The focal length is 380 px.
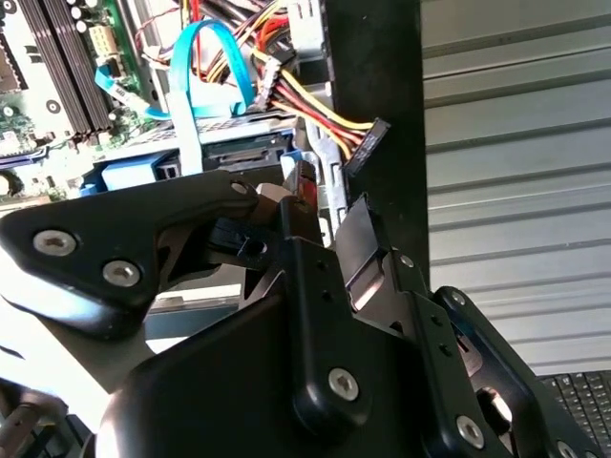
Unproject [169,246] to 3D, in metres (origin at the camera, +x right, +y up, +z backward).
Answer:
(-0.032, -0.005, -0.090)

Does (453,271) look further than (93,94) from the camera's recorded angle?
Yes

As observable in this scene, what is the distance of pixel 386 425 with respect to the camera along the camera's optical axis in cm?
6.9

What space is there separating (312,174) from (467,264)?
0.293m

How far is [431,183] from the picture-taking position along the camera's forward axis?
351mm

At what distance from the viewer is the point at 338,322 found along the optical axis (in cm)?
7.9

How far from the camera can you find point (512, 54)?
0.980 feet

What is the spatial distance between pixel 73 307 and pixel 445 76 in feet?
1.053

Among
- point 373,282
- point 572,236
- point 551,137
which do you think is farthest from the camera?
point 572,236

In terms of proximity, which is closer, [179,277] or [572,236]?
[179,277]

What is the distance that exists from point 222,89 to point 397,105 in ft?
0.614

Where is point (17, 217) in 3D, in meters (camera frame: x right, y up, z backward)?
(-0.052, 0.002, -0.068)

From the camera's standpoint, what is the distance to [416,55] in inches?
5.63

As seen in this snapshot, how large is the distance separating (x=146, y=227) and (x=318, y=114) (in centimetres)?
9.2

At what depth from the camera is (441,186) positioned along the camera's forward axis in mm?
352

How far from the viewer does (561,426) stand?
0.278 feet

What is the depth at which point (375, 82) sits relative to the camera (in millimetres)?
148

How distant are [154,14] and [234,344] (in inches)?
12.16

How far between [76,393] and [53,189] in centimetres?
35.2

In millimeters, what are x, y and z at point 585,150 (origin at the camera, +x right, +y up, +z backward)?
(248, 68, -329)

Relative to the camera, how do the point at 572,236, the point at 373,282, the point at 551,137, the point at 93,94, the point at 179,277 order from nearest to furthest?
the point at 179,277, the point at 373,282, the point at 93,94, the point at 551,137, the point at 572,236

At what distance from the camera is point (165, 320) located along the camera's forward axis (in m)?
0.208

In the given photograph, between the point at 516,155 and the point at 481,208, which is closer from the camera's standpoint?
the point at 516,155
